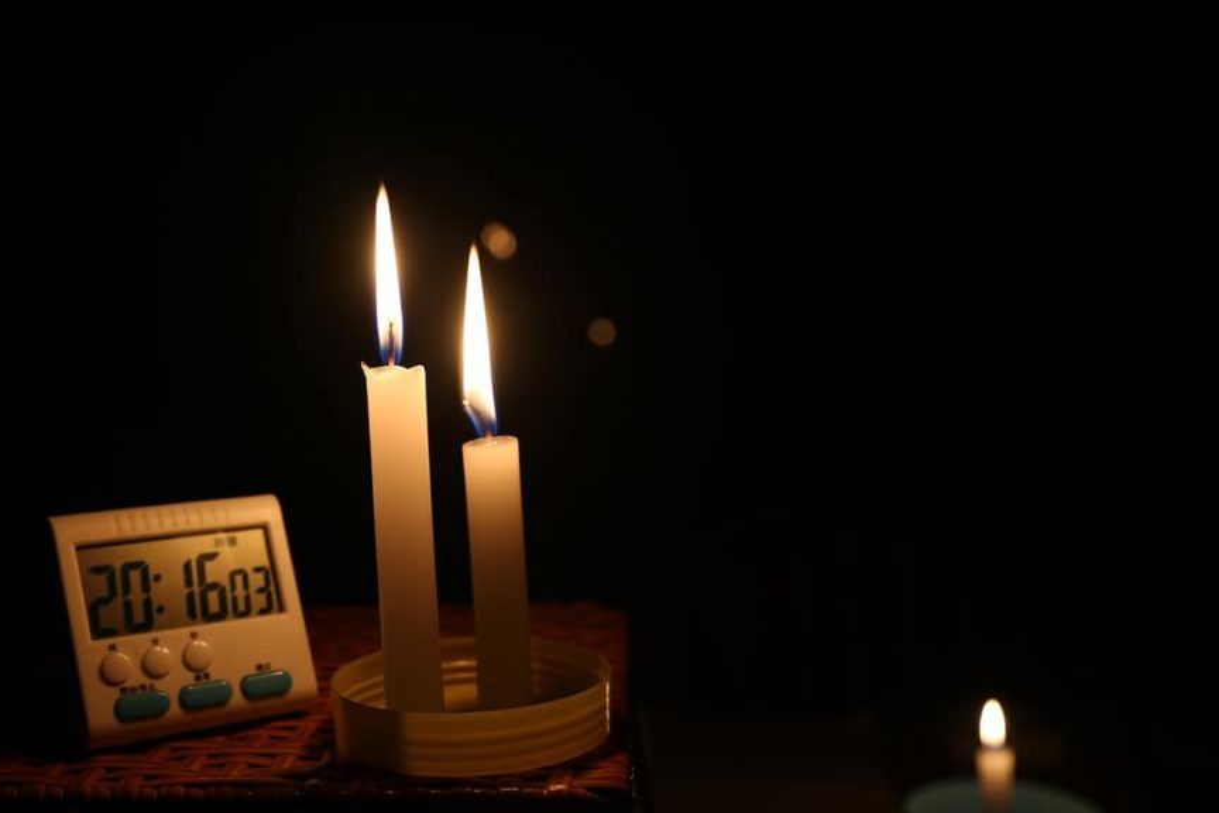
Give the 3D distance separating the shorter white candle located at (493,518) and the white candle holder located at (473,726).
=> 2.4 inches.
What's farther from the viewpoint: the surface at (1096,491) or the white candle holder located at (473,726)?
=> The surface at (1096,491).
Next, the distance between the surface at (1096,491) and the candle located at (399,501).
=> 16.4 inches.
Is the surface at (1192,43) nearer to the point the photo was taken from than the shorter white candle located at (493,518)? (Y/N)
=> N.
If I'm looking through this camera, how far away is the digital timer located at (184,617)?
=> 25.0 inches.
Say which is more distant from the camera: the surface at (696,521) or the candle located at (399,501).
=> The surface at (696,521).
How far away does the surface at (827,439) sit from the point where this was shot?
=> 34.1 inches.
